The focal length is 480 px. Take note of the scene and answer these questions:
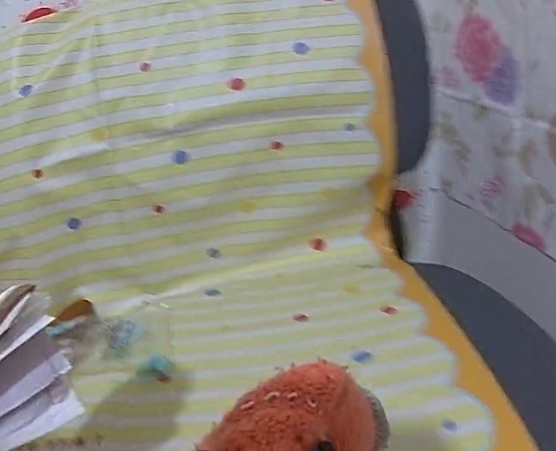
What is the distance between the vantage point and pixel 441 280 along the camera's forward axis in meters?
0.460

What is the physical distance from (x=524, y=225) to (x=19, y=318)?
0.662 metres

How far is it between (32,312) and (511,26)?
26.11 inches

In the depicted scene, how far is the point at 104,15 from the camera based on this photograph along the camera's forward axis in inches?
18.44

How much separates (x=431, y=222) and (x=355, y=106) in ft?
1.484

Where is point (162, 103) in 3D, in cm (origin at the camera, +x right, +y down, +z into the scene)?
(-11.6, -13.0, 47.9)

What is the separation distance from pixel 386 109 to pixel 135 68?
0.863 ft

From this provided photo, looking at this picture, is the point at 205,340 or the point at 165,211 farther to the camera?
the point at 165,211

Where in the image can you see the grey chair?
(519, 354)

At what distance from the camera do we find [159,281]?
0.533 meters

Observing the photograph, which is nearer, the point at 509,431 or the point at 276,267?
the point at 509,431

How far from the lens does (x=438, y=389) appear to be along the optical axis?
315 millimetres

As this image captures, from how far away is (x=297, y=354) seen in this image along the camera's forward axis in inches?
15.10

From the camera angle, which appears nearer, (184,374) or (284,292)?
(184,374)

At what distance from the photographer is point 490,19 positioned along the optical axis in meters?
0.610

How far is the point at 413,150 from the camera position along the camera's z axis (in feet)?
1.692

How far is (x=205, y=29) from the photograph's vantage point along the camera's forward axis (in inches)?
19.01

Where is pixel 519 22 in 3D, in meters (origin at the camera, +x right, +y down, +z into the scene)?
(0.320, -0.298, 0.557)
